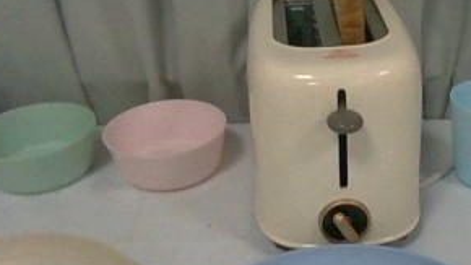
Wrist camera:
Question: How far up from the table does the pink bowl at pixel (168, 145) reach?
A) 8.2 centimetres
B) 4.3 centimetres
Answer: B) 4.3 centimetres

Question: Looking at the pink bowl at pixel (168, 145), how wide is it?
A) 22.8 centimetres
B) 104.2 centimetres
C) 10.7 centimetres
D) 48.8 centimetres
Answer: C) 10.7 centimetres

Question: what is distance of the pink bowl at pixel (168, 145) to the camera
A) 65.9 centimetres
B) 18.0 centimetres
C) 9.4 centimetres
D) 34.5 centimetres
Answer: A) 65.9 centimetres

